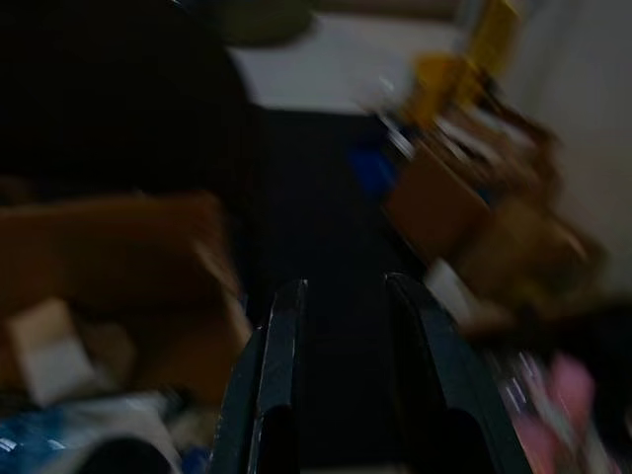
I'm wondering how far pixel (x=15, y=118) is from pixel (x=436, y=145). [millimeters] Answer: 763 mm
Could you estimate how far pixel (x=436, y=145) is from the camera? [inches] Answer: 34.8 in
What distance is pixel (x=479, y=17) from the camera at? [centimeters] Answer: 116.3 cm
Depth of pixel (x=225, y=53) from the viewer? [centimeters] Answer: 32.3 cm
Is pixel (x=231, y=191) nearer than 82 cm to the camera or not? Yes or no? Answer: yes
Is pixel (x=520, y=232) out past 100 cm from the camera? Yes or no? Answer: no
